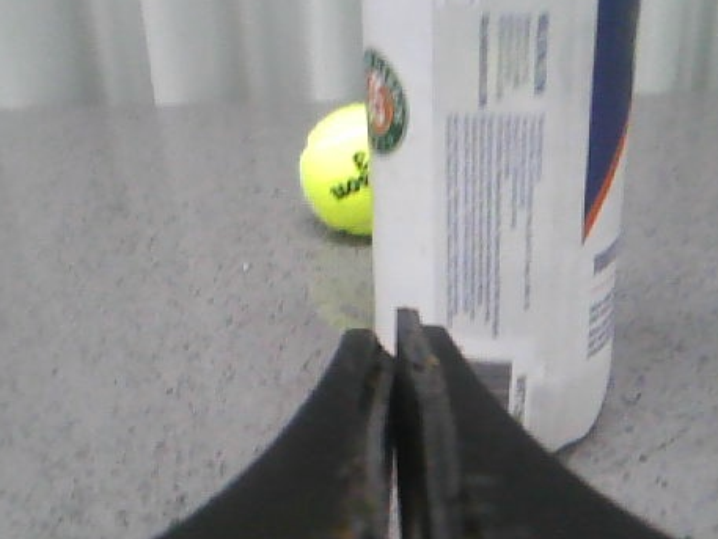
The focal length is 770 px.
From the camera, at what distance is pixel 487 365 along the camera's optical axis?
215 millimetres

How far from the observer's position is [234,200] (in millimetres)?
455

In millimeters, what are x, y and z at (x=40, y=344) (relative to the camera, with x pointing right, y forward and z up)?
(-128, 322, -30)

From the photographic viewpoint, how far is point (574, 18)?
0.17m

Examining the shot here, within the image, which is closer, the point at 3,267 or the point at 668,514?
the point at 668,514

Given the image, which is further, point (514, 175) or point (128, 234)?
point (128, 234)

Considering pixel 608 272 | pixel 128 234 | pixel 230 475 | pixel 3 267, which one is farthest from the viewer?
pixel 128 234

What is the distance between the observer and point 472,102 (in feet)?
0.60

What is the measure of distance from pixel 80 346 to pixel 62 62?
419mm

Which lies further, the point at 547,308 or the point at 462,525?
the point at 547,308

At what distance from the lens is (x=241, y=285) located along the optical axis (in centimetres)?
35.8

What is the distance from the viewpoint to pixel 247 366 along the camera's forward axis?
299mm

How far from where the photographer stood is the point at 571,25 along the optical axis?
17.5 cm

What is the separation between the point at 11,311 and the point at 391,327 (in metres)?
0.20

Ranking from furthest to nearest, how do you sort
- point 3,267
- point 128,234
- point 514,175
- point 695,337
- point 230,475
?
1. point 128,234
2. point 3,267
3. point 695,337
4. point 230,475
5. point 514,175

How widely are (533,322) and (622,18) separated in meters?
0.08

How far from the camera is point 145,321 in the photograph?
1.097ft

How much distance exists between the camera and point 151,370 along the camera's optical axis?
0.30 m

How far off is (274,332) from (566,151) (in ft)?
0.55

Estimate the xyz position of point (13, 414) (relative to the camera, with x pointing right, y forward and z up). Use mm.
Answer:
(-120, 282, -50)

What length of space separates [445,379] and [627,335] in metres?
0.23

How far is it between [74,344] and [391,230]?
0.17 metres

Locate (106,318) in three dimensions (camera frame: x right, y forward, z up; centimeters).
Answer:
(-10.8, 33.9, -2.0)
